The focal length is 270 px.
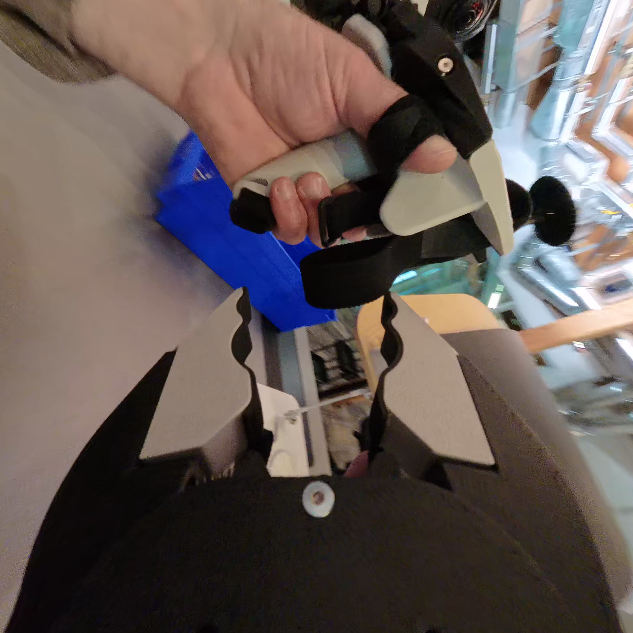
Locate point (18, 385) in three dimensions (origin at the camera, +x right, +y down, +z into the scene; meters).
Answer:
(-0.162, 0.038, 0.144)

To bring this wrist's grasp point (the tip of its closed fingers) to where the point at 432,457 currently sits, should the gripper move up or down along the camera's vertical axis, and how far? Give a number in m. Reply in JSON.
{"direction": "down", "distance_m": 0.047}

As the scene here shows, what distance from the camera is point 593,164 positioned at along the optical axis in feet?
7.29

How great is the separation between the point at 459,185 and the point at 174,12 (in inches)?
5.88

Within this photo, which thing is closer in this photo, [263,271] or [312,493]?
[312,493]

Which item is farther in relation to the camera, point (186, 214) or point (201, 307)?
point (201, 307)

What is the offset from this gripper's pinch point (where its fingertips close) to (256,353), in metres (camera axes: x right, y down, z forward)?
(-0.086, 0.067, 0.224)

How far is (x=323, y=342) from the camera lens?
327.4 centimetres

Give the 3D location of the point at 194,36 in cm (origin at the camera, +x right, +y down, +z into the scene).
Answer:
(-5.5, -12.7, 12.0)

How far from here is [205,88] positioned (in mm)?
131

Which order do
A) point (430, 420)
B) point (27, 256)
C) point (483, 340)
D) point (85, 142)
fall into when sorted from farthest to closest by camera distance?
point (483, 340) > point (85, 142) > point (27, 256) > point (430, 420)

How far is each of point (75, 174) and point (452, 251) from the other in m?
0.30

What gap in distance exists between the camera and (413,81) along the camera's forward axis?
12.2 cm

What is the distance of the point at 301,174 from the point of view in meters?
0.15

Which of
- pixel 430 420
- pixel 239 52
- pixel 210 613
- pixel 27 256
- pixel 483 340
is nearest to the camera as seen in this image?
pixel 210 613

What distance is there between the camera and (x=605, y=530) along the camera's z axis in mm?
295

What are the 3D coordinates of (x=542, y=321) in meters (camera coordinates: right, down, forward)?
(2.841, 0.064, 3.344)

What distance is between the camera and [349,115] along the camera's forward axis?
129mm

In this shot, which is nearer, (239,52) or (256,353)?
(239,52)

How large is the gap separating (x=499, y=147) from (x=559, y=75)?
886 millimetres

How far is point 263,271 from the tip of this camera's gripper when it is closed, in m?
0.21

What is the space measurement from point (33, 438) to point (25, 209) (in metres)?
0.15

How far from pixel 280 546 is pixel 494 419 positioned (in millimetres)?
59

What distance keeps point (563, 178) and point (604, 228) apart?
1.30 meters

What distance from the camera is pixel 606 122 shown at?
7.267 feet

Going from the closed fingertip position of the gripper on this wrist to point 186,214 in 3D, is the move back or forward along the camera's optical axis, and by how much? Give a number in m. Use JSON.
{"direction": "forward", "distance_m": 0.126}

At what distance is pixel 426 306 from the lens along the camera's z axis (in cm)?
33.4
